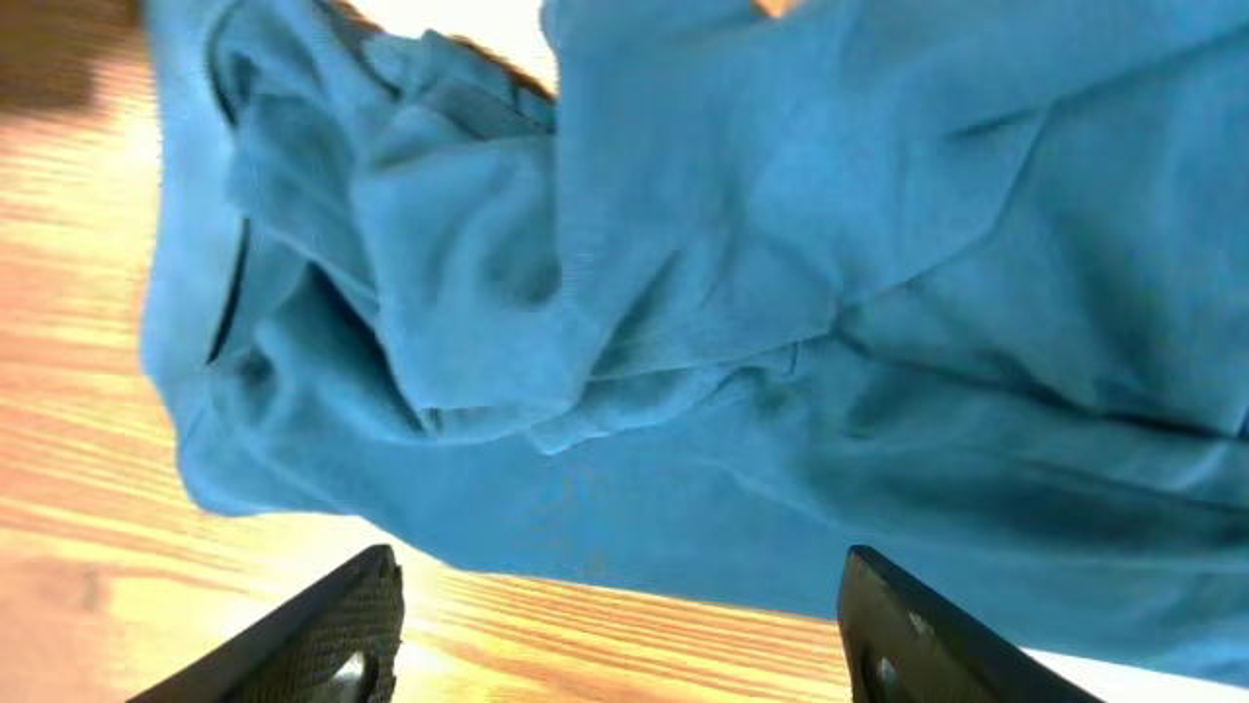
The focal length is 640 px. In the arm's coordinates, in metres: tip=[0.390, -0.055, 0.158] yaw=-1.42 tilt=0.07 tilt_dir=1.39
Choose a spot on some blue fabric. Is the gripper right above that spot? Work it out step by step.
Blue fabric: pixel (723, 330)
Where the gripper would land: (648, 306)
Offset right in the image: about 0.025 m
Offset up in the image: about -0.012 m
Image right, in the arm's axes = (cos(yaw), sin(yaw)) = (cos(-1.42), sin(-1.42)) = (0.150, -0.989)
Image up, in the arm's axes = (-sin(yaw), cos(yaw)) = (0.989, 0.150)
Move = offset right * image right + offset up * image up = 0.025 * (0.150, -0.989) + (-0.012) * (0.989, 0.150) = (-0.008, -0.027) m
New position = tip + move = (0.390, -0.055) + (-0.008, -0.027) = (0.382, -0.082) m
Distance to move = sqrt((-0.008)^2 + (-0.027)^2) = 0.028 m
Lined up (within 0.02 m)? 0.028 >= 0.02, so no
